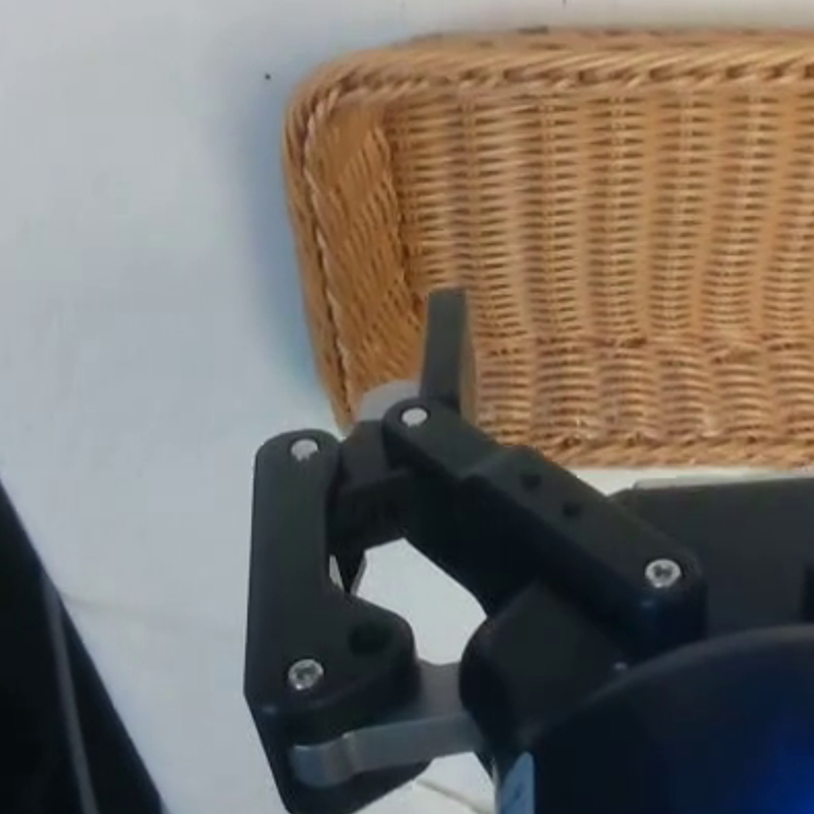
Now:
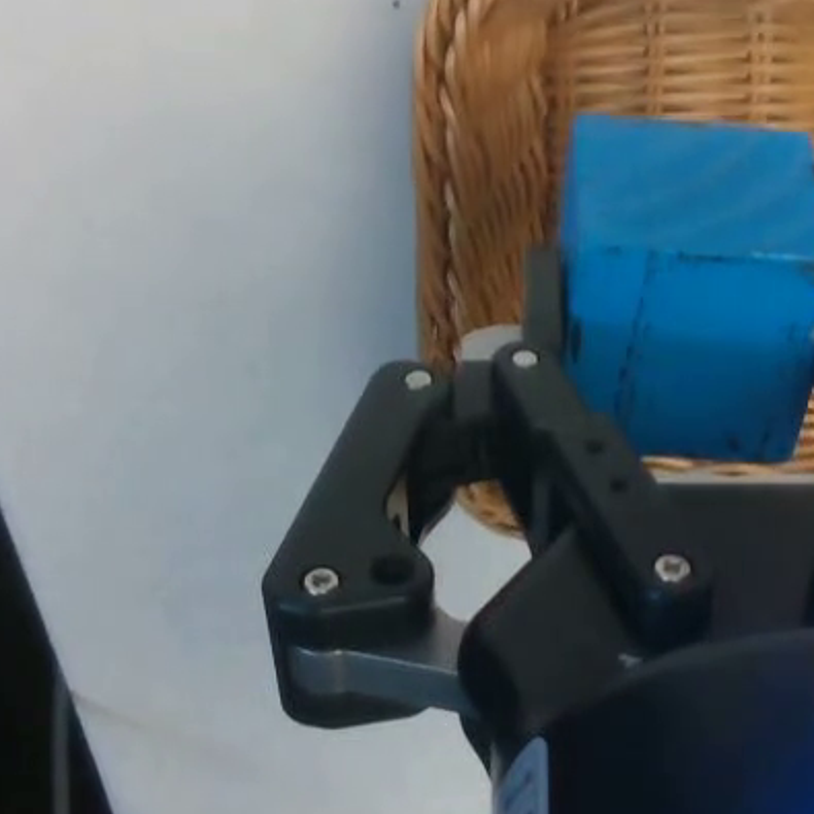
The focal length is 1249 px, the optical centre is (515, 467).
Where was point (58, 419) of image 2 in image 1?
[31, 391]
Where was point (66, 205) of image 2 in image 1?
[22, 232]
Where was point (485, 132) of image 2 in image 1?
[342, 183]
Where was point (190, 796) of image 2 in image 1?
[170, 672]
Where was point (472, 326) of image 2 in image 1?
[349, 321]
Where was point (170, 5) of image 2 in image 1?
[90, 82]
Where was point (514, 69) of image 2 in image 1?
[360, 130]
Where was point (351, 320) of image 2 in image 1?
[259, 303]
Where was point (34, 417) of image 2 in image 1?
[11, 391]
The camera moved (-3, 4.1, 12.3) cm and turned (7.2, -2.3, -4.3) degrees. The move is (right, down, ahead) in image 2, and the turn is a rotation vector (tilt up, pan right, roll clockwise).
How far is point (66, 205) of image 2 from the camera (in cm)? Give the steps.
In image 1: (22, 232)
Lens distortion: small
Without the rotation = (22, 232) rotated by (-7.2, 2.3, 4.3) degrees = (99, 361)
Shift in y = 361 - 205 = 156 px
Pixels from centre = 361 - 467 = -106 px
Depth = (focal length * move down - pixels from centre * move ahead) / shift = (1249 * 4.1 - (-106) * 12.3) / 156 = (5120.9 - (-1303.8)) / 156 = 6424.7 / 156 = 41.2 cm
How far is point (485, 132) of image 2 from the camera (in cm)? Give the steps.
In image 1: (342, 183)
Lens distortion: small
Without the rotation = (342, 183) rotated by (-7.2, 2.3, 4.3) degrees = (411, 335)
Shift in y = 335 - 132 = 203 px
Pixels from centre = 335 - 467 = -132 px
Depth = (focal length * move down - pixels from centre * move ahead) / shift = (1249 * 4.1 - (-132) * 12.3) / 203 = (5120.9 - (-1623.6)) / 203 = 6744.5 / 203 = 33.2 cm
